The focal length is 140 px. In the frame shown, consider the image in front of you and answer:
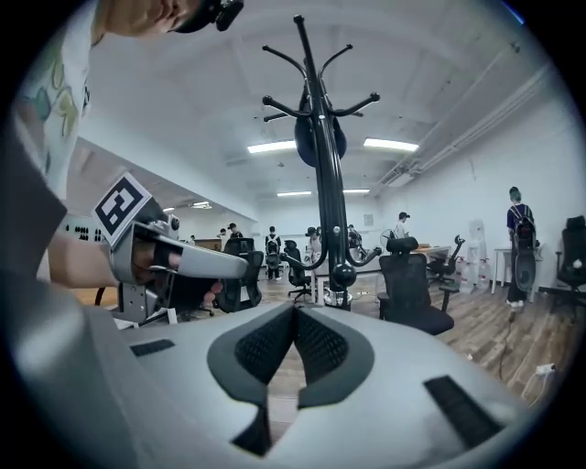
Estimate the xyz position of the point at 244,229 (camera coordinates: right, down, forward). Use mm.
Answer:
(-1802, -101, 4919)

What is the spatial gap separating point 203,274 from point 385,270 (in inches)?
64.64

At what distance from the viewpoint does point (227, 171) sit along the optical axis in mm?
3804

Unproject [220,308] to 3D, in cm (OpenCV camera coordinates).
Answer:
(-79.9, 82.6, 128.3)

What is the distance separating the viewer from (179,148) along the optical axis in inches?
87.06

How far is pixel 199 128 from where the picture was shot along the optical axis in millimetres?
2157

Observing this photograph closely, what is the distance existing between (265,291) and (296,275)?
1.055 metres

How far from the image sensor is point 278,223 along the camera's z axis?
491.4 cm

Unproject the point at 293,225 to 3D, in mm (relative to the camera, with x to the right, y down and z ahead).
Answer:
(-13, -227, 4856)

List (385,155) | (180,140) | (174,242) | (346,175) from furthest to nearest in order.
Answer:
1. (346,175)
2. (385,155)
3. (180,140)
4. (174,242)

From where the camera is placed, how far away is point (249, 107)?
1.968m

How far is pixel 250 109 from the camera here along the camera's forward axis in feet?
6.609

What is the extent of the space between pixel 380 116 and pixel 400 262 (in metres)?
2.914

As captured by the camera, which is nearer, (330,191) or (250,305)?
(330,191)

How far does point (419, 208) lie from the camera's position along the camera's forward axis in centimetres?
328.1

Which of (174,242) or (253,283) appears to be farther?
(253,283)

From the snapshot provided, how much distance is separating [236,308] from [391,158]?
16.141ft

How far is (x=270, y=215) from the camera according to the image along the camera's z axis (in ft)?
16.326

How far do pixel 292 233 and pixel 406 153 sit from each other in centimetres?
418.8

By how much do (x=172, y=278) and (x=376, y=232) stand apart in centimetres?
592.4

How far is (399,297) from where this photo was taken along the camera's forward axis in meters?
1.116

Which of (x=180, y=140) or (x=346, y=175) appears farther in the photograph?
(x=346, y=175)

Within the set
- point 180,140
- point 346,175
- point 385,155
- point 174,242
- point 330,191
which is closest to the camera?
point 174,242
